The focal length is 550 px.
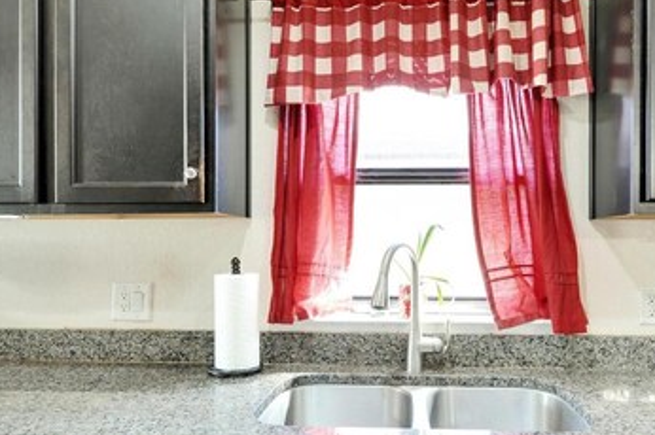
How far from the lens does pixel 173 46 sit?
5.04 feet

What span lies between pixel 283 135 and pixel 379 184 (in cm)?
35

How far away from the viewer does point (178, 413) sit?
4.13ft

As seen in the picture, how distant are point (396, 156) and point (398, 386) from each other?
2.52 feet

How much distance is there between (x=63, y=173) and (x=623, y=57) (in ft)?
4.96

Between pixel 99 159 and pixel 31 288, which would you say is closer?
pixel 99 159

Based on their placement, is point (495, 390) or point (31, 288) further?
point (31, 288)

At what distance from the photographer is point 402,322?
1.74 m

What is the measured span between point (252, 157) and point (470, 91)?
73 centimetres

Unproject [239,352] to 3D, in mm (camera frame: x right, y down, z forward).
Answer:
(-248, 393, 1588)

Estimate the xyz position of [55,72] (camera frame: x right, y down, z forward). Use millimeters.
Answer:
(-707, -374, 1567)

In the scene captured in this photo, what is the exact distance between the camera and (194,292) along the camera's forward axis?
185cm

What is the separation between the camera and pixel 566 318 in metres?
1.60

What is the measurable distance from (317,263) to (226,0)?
0.81 m

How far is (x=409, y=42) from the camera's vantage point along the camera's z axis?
1.73 meters

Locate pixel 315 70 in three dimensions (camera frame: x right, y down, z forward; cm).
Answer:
(-3, -45, 178)

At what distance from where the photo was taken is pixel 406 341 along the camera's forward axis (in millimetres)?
1693

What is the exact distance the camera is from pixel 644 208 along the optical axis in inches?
52.2

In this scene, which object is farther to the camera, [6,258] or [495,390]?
[6,258]

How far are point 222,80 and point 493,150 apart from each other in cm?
83

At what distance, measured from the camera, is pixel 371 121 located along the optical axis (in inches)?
74.0
